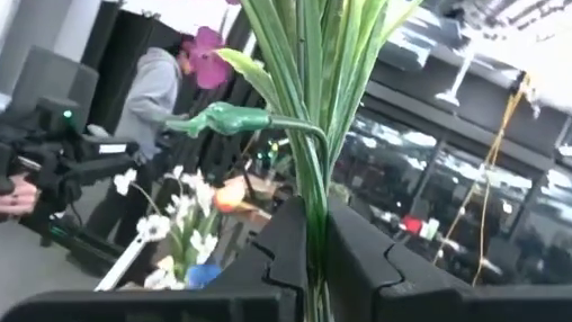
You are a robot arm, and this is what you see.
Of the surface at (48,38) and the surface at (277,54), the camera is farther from the surface at (48,38).
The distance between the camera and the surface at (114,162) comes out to ninety centimetres.
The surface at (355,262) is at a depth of seven centimetres.
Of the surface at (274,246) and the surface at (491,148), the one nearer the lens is the surface at (274,246).
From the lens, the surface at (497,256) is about four hundred five centimetres away.
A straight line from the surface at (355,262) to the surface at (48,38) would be four hundred forty-eight centimetres long.
